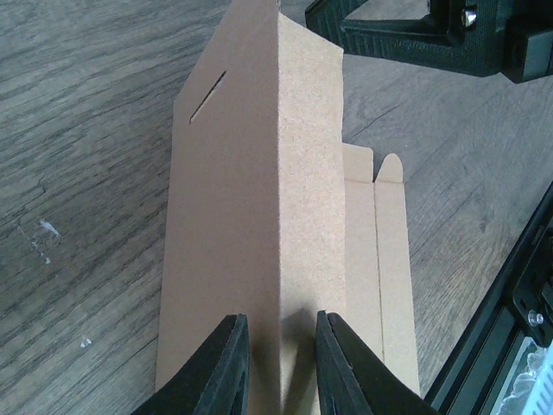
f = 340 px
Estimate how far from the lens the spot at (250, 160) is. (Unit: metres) 0.112 m
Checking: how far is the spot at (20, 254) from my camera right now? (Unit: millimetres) 171 mm
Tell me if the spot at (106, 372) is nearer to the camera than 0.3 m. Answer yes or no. Yes
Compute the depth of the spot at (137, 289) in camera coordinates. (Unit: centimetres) 19.1 cm
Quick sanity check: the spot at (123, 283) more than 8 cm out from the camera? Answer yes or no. Yes
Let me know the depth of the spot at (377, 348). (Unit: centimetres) 25.0 cm
